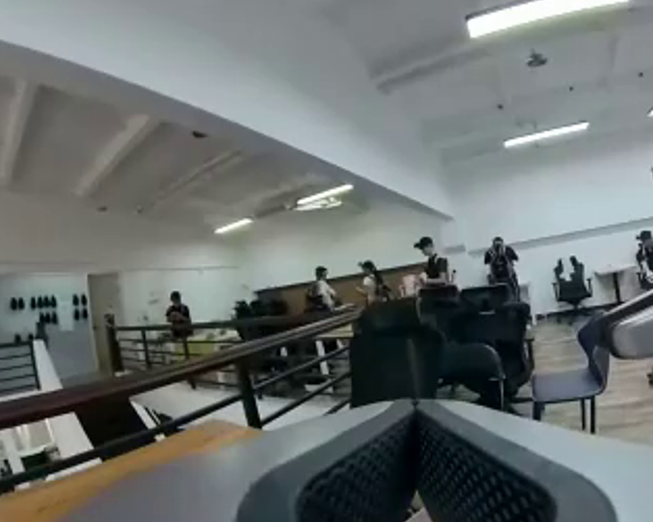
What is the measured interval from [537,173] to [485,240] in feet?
4.444

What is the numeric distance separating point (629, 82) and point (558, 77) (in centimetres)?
114.6

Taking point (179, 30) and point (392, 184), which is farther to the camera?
point (392, 184)

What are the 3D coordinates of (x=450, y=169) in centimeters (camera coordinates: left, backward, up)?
(-196.4, -469.5, 151.4)

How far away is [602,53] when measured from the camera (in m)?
2.142

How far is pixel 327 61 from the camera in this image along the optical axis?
2317 mm

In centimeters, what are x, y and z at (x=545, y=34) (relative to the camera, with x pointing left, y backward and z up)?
(-191.5, -203.6, 217.6)

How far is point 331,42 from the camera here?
2.388 metres

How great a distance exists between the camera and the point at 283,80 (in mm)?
1891

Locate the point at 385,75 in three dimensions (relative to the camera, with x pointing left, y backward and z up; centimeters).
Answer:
(-52.2, -287.6, 189.5)

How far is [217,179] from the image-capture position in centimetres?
479.0

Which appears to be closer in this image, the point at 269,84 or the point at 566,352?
the point at 269,84

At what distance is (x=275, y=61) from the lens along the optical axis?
1.842 metres

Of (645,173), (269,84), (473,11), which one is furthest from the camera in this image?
(645,173)

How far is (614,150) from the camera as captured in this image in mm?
3243

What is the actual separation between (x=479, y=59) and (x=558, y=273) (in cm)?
330.7

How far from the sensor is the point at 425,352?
1.147 meters

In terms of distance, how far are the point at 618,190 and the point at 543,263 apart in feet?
5.426

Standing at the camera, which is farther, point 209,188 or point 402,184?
point 209,188

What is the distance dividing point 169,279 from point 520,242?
5.847 meters

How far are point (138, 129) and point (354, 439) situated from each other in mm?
4304

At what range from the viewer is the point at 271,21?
5.973 ft

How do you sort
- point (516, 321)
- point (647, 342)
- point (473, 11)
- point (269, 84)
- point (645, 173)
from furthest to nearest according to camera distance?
1. point (645, 173)
2. point (473, 11)
3. point (269, 84)
4. point (516, 321)
5. point (647, 342)
